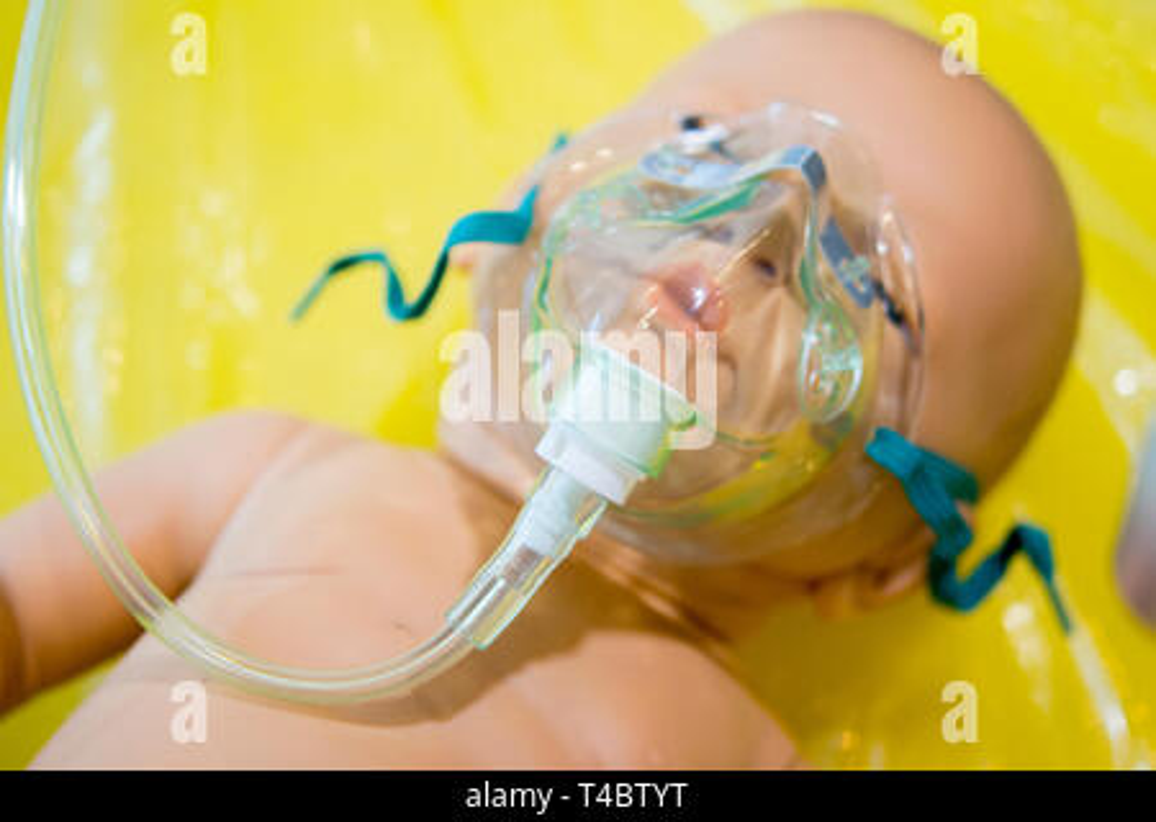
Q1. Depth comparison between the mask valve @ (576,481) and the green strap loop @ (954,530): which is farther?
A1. the green strap loop

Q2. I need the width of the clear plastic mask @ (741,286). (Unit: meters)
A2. 0.094m

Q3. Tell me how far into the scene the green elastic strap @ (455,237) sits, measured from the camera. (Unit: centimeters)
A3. 36.6cm

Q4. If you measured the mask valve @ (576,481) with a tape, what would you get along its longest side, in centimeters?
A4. 5.7cm

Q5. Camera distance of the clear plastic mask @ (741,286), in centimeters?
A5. 35.2cm

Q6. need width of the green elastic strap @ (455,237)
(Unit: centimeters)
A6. 0.7cm

